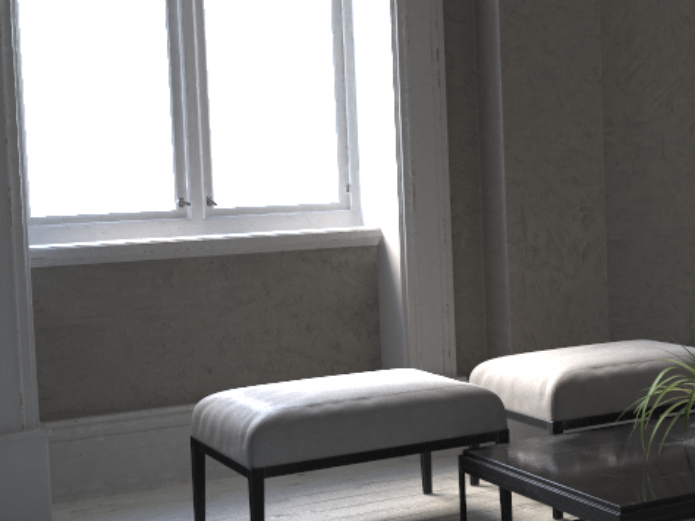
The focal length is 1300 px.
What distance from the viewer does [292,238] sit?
16.6ft

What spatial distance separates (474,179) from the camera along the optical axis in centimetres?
516

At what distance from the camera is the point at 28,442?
451 cm

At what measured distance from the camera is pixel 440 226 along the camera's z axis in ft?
16.7

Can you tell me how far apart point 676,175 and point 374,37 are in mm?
1476

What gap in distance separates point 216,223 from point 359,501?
1.28 m

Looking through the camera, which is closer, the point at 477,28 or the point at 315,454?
the point at 315,454

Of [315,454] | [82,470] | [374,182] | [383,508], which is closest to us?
[315,454]

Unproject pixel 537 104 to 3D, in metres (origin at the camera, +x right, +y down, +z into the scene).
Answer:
(0.74, -0.61, 5.03)

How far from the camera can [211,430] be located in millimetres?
4014

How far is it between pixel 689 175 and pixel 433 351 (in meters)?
1.46

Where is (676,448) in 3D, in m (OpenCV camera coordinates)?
(0.95, 0.55, 3.70)

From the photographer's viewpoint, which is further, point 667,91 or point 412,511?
point 667,91

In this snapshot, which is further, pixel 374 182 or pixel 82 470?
pixel 374 182

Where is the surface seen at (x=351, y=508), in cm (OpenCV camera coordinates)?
(2, 83, 443)

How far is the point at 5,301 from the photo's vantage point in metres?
4.49

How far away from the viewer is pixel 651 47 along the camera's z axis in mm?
5471

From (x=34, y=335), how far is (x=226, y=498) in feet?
2.88

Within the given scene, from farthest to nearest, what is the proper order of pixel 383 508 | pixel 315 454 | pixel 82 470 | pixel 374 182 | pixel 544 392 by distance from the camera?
1. pixel 374 182
2. pixel 82 470
3. pixel 383 508
4. pixel 544 392
5. pixel 315 454

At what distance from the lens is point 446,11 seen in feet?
16.7

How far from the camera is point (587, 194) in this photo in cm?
514

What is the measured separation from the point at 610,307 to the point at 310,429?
2.09 metres

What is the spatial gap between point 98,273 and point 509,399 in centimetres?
156
